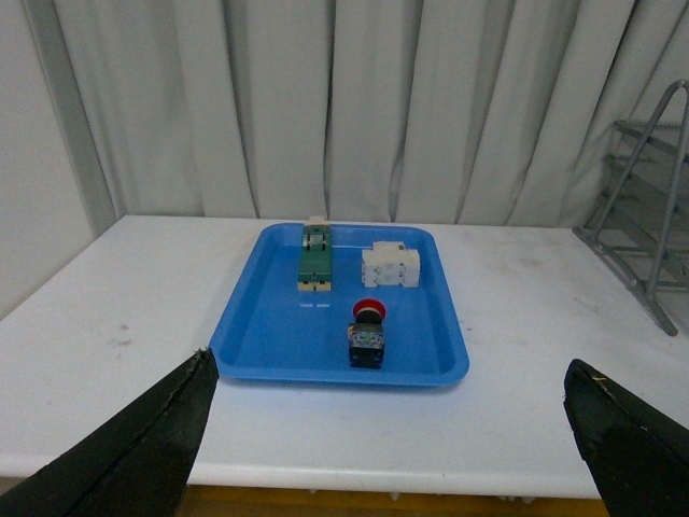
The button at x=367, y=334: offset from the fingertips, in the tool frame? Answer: 1.6 cm right, then 21.7 cm down, then 27.4 cm forward.
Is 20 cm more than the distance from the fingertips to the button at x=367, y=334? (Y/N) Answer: N.
